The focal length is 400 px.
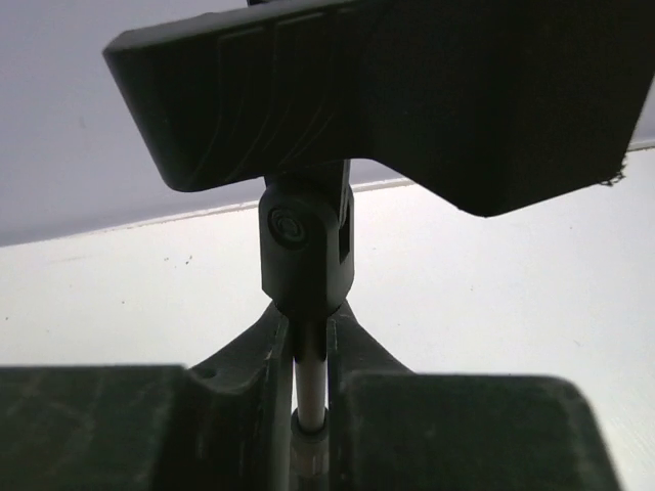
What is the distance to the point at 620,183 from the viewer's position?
1.862ft

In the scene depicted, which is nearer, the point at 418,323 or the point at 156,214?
the point at 418,323

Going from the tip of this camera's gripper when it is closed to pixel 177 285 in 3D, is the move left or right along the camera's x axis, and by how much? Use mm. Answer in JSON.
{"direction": "left", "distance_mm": 152}

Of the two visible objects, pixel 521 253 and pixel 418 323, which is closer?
pixel 418 323

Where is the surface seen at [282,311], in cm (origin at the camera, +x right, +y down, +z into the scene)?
(-1.4, 1.8, 11.5)

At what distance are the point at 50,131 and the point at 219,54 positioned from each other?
414mm

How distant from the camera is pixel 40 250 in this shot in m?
0.443

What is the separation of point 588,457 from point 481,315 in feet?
1.314

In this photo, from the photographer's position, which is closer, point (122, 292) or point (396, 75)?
point (396, 75)

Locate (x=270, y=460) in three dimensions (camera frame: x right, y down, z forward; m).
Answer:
(-0.014, 0.048, 0.091)

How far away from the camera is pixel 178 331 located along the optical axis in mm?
378

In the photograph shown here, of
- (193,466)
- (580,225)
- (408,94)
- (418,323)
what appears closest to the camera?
(193,466)

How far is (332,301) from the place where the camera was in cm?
11.3

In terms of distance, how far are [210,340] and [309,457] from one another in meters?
0.253

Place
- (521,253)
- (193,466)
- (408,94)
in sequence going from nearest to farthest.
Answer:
(193,466) → (408,94) → (521,253)

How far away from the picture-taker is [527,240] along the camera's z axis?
18.90 inches

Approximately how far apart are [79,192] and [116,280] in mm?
111

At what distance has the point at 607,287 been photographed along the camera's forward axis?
0.434 metres

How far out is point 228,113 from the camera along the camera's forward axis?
73mm

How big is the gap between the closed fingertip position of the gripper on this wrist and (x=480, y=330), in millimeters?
293

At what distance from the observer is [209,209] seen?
19.64 inches

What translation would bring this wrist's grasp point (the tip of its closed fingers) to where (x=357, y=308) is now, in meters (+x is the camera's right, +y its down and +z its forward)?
(0.034, 0.040, 0.255)

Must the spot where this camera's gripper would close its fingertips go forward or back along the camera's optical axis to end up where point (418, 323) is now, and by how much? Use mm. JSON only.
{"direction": "forward", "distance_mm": 245}

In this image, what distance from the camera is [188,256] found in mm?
444

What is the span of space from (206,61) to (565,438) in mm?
70

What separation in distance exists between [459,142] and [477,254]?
0.427 meters

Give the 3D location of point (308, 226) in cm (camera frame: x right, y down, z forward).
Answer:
(-0.5, -0.6, 9.7)
